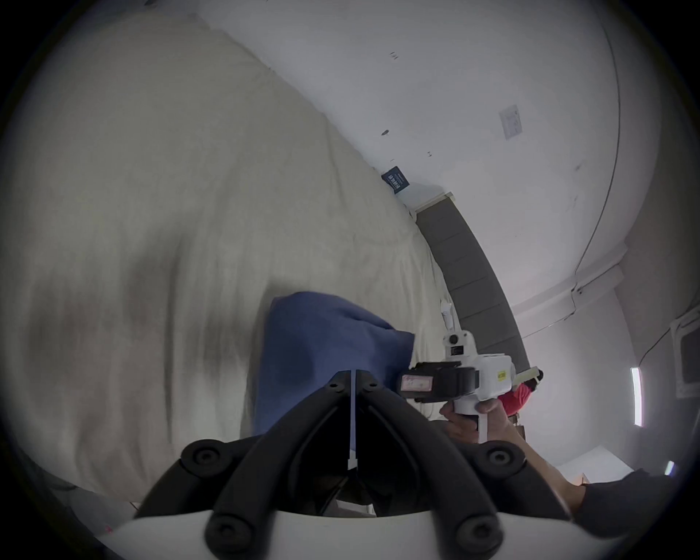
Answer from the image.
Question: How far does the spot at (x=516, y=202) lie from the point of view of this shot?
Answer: The depth is 137.8 cm.

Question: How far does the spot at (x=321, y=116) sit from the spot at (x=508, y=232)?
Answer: Approximately 205.6 cm.

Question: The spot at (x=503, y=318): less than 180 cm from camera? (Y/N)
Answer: Y.

